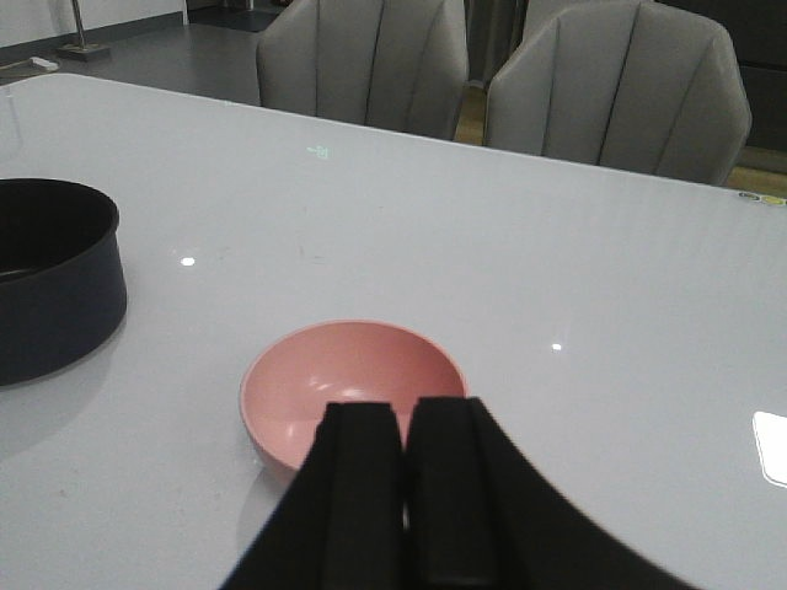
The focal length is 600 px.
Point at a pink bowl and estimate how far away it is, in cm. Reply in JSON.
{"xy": [335, 361], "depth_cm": 41.0}
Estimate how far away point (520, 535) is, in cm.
7.6
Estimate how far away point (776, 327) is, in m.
0.556
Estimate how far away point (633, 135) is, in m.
1.193
